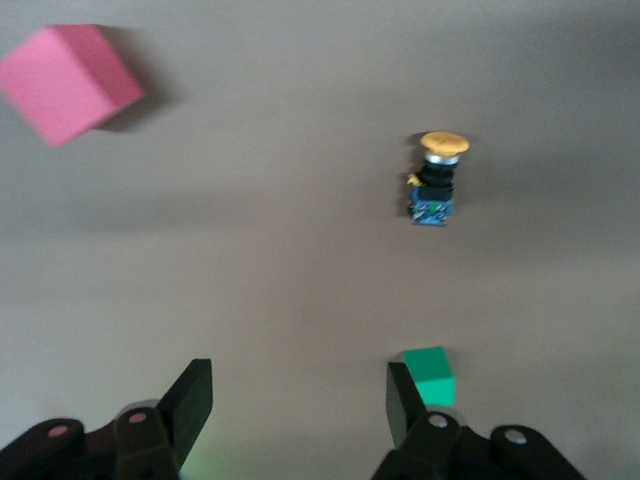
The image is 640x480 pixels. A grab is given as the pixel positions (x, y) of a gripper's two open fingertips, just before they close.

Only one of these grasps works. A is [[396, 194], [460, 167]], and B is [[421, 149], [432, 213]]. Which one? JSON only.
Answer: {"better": "A", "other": "too_narrow"}

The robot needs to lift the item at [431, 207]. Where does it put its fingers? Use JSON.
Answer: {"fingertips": [[397, 173], [459, 178]]}

